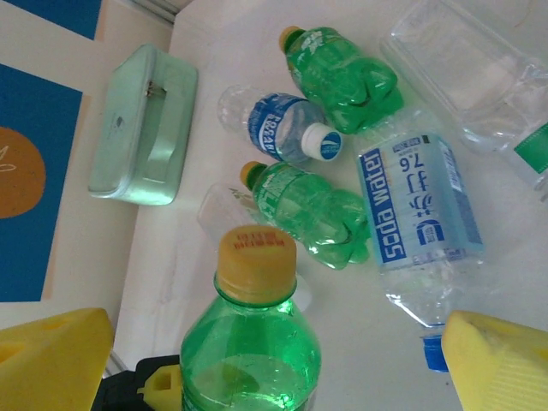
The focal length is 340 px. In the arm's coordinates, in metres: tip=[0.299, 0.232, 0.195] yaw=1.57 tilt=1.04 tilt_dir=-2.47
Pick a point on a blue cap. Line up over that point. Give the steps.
Blue cap: pixel (432, 342)
Where the gripper would land: (482, 311)
Gap right in the picture ≈ -0.017 m
Gap up in the picture ≈ -0.016 m
Picture right, in the arm's axes = (cos(yaw), sin(yaw)) = (cos(1.57), sin(1.57)) = (0.001, 1.000)
Picture up, in the arm's axes = (-sin(yaw), cos(yaw)) = (-1.000, 0.001)
Move = gap right × picture right + gap up × picture up = -0.017 × (0.001, 1.000) + (-0.016) × (-1.000, 0.001) = (0.016, -0.017) m
Target = tip + move = (0.299, 0.232) + (0.016, -0.017) = (0.315, 0.215) m
Length of the move = √(0.016² + (-0.017)²) = 0.023 m
Already lined up (within 0.02 m)? 0.023 ≥ 0.02, so no
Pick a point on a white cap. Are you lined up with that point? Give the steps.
White cap: pixel (322, 140)
Where the gripper would land: (482, 311)
Gap right in the picture ≈ -0.088 m
Gap up in the picture ≈ 0.136 m
Picture right, in the arm's axes = (cos(yaw), sin(yaw)) = (cos(1.57), sin(1.57)) = (0.001, 1.000)
Picture up, in the arm's axes = (-sin(yaw), cos(yaw)) = (-1.000, 0.001)
Move = gap right × picture right + gap up × picture up = -0.088 × (0.001, 1.000) + 0.136 × (-1.000, 0.001) = (-0.136, -0.088) m
Target = tip + move = (0.299, 0.232) + (-0.136, -0.088) = (0.163, 0.144) m
Length of the move = √((-0.136)² + (-0.088)²) = 0.162 m
Lined up (within 0.02 m)? 0.162 ≥ 0.02, so no
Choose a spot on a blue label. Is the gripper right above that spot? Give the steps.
Blue label: pixel (267, 115)
Where the gripper would land: (482, 311)
Gap right in the picture ≈ -0.136 m
Gap up in the picture ≈ 0.172 m
Picture right, in the arm's axes = (cos(yaw), sin(yaw)) = (cos(1.57), sin(1.57)) = (0.001, 1.000)
Picture up, in the arm's axes = (-sin(yaw), cos(yaw)) = (-1.000, 0.001)
Move = gap right × picture right + gap up × picture up = -0.136 × (0.001, 1.000) + 0.172 × (-1.000, 0.001) = (-0.172, -0.136) m
Target = tip + move = (0.299, 0.232) + (-0.172, -0.136) = (0.127, 0.096) m
Length of the move = √((-0.172)² + (-0.136)²) = 0.219 m
Lined up (within 0.02 m)? 0.219 ≥ 0.02, so no
